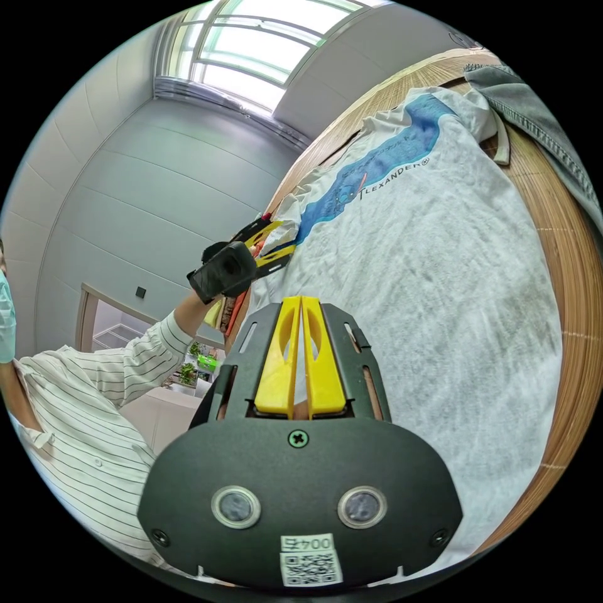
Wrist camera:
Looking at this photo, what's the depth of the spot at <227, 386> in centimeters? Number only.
6.5
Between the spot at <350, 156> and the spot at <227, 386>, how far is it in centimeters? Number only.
49.1
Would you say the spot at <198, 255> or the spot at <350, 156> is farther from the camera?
spot at <198, 255>
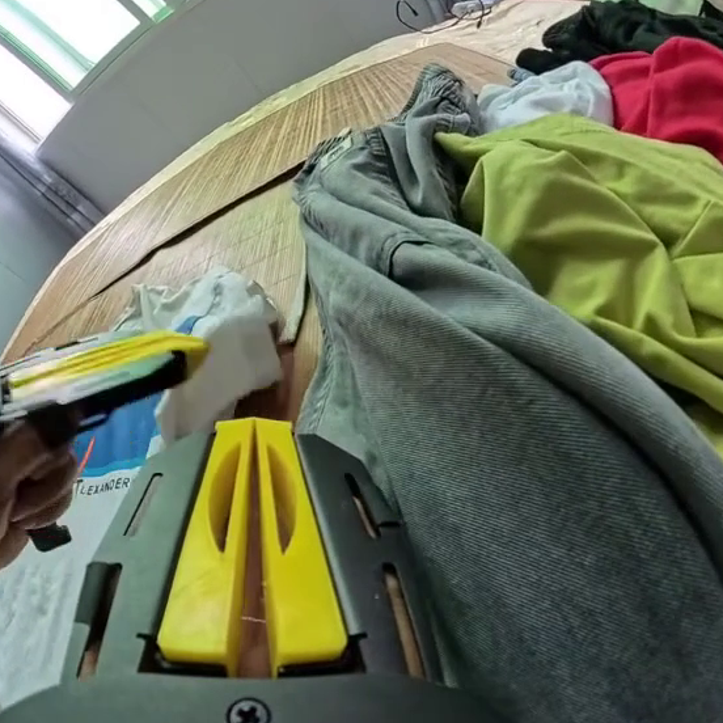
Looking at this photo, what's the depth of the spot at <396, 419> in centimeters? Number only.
15.1
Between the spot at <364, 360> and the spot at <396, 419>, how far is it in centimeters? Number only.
3.8
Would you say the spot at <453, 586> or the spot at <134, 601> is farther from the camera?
spot at <453, 586>
